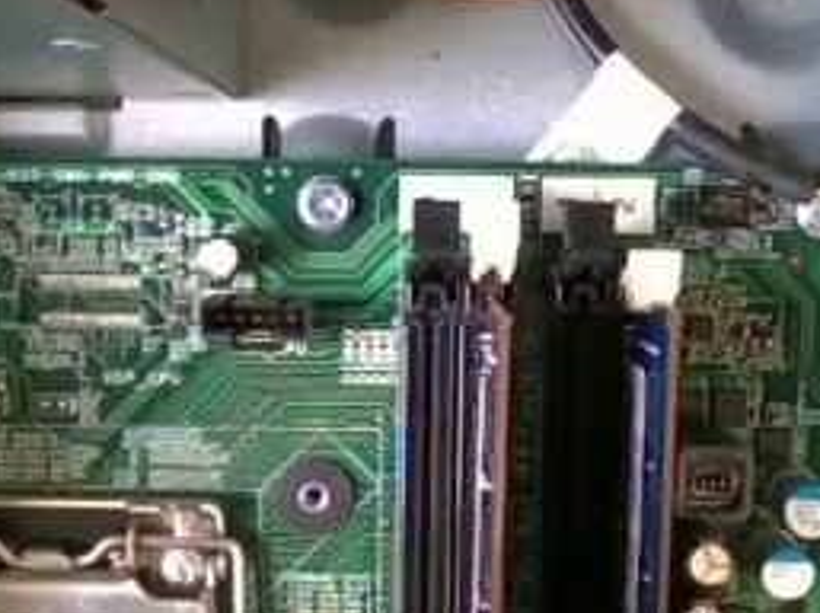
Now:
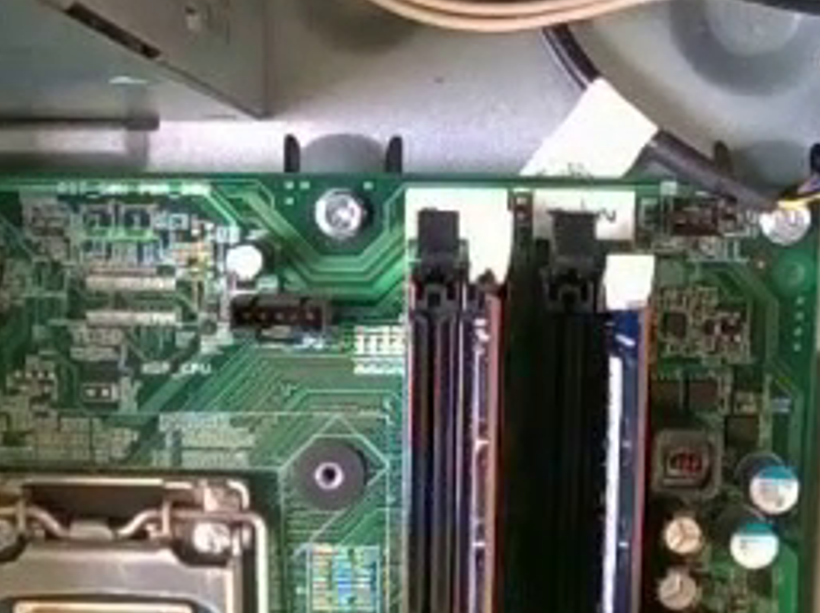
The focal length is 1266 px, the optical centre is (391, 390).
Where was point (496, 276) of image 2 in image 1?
[500, 274]
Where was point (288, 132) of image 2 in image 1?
[267, 113]
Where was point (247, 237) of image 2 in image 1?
[220, 230]
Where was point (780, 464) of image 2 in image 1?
[816, 483]
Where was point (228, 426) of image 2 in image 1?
[200, 442]
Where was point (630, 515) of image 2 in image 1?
[654, 542]
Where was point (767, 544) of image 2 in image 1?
[801, 572]
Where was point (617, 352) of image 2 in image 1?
[639, 360]
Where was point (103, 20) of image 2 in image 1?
out of view
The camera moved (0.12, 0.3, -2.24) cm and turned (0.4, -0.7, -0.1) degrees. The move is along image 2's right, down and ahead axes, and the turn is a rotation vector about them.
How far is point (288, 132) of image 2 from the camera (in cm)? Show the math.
In image 1: (267, 113)
Lens distortion: small
Without the rotation = (267, 113) rotated by (-0.4, 0.7, 0.1) degrees = (283, 122)
Parallax in y = 122 − 132 = -10 px
Pixels from centre = 122 − 390 = -268 px
Depth = (focal length × move down − pixels from centre × move ahead) / parallax = (1266 × 0.3 − (-268) × (-2.24)) / (-10) = (379.8 − 600.32) / (-10) = -220.52 / (-10) = 22.1 cm
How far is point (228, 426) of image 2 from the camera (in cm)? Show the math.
In image 1: (200, 442)
Lens distortion: small
Without the rotation = (200, 442) rotated by (-0.4, 0.7, 0.1) degrees = (216, 450)
Parallax in y = 450 − 426 = 24 px
Pixels from centre = 450 − 390 = 60 px
Depth = (focal length × move down − pixels from centre × move ahead) / parallax = (1266 × 0.3 − 60 × (-2.24)) / 24 = (379.8 − (-134.4)) / 24 = 514.2 / 24 = 21.4 cm
